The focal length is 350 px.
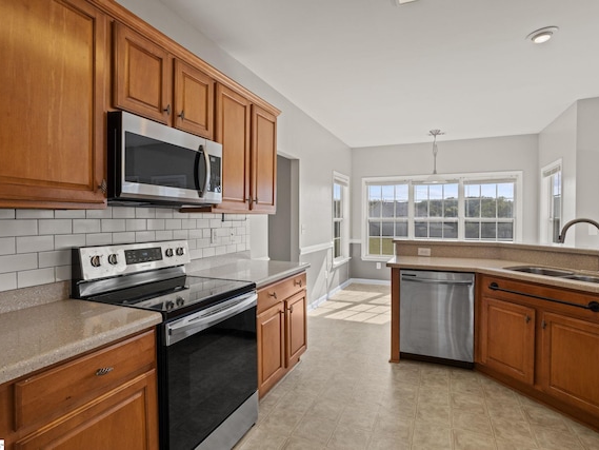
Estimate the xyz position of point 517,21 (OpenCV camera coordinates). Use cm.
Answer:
(155, -145, 248)

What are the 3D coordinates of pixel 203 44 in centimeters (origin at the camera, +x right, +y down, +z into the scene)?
(-73, -138, 275)

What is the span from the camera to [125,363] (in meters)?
1.42

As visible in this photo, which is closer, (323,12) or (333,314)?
(323,12)

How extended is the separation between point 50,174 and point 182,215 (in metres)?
1.15

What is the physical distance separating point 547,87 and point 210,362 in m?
4.27

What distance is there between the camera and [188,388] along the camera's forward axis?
1.69m

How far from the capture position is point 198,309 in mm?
1743

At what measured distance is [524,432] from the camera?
7.11 ft

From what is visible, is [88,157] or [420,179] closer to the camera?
[88,157]

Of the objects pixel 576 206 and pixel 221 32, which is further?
pixel 576 206

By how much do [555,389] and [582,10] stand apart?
2.56 metres

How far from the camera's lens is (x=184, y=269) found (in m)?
2.49

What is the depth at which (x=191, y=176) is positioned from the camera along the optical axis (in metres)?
2.13

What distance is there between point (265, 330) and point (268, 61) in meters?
2.30

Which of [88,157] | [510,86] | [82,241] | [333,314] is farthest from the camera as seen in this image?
[333,314]

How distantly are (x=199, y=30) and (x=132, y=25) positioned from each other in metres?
1.00

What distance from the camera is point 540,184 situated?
560 centimetres

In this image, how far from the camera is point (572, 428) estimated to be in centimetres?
220

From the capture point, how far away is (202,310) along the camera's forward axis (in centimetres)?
177

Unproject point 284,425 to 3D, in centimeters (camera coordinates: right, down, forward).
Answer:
(-9, 128, 228)

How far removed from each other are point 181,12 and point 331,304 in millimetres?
4151

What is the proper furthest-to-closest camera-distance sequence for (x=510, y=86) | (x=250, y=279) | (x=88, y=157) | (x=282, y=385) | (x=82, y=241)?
(x=510, y=86) > (x=282, y=385) > (x=250, y=279) > (x=82, y=241) > (x=88, y=157)
